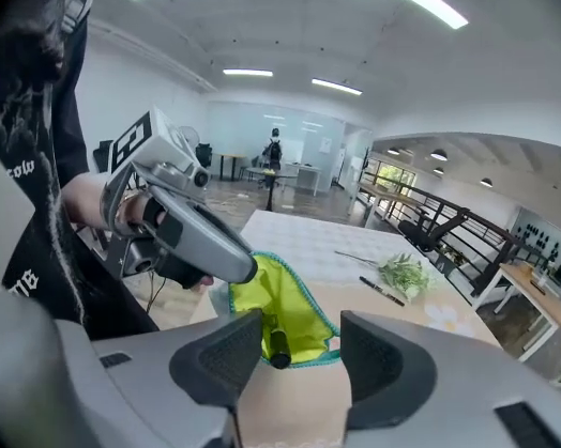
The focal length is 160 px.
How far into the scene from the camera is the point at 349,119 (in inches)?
172.84

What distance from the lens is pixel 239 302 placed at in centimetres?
11.5

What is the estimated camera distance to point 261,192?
4.095 meters

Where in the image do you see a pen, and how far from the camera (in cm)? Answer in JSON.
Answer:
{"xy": [277, 350], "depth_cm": 9.0}

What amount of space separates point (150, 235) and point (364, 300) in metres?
0.423

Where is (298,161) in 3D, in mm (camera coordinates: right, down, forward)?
(560, -2079, 5205)

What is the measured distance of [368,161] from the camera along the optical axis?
4869 mm

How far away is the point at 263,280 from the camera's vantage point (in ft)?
0.404

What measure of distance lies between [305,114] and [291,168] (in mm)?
1813

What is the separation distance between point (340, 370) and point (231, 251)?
0.267m

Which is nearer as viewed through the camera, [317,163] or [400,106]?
[400,106]

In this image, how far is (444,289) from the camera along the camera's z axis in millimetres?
370

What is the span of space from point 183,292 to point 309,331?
1.434 meters

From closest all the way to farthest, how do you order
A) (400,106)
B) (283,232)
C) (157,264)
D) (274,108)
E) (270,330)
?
(270,330) < (157,264) < (283,232) < (400,106) < (274,108)

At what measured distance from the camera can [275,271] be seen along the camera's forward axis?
0.404 feet

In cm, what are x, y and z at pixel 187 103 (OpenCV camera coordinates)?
(-292.9, -371.7, 409.9)

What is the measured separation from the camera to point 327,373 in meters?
0.190

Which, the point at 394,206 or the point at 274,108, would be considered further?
the point at 274,108
